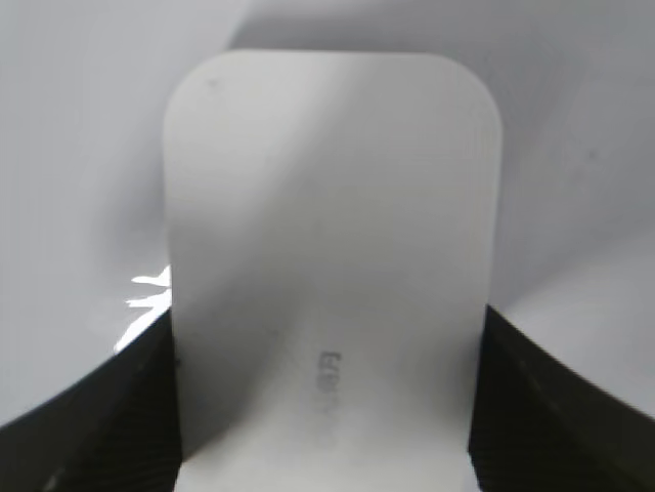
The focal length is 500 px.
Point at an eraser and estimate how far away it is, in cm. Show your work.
Location: (328, 267)
Endpoints: (172, 271), (490, 271)
Span in pixels = 490 - 172 = 318 px
True span ≈ 6.1 cm
Depth = focal length × true span / span in pixels = 500 × 6.1 / 318 = 9.6 cm
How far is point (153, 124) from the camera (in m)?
0.13
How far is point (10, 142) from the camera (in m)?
0.14
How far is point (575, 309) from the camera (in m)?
0.15
